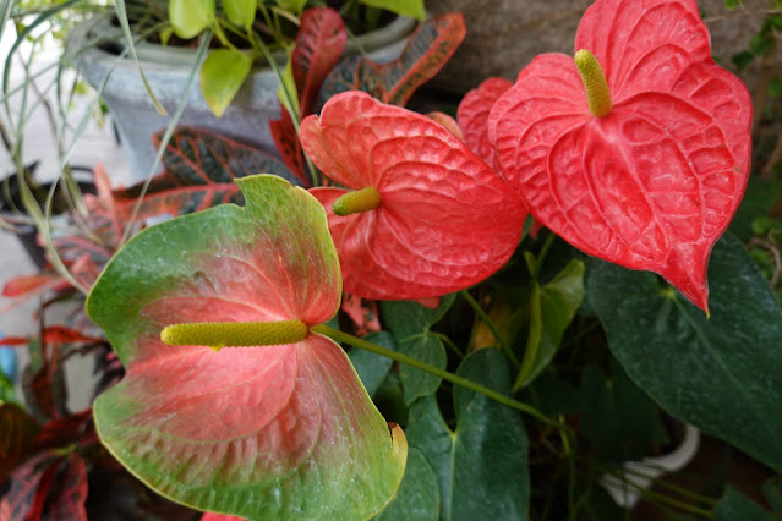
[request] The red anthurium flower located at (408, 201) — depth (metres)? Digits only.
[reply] 0.331
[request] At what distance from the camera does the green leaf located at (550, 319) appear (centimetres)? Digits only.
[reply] 40.2
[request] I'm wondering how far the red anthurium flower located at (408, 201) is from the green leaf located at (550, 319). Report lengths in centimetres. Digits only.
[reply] 11.8
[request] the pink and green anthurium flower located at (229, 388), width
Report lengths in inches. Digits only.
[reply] 5.1
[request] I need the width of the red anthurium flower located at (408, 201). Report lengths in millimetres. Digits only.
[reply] 101
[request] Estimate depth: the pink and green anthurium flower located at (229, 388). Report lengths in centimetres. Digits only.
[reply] 31.9
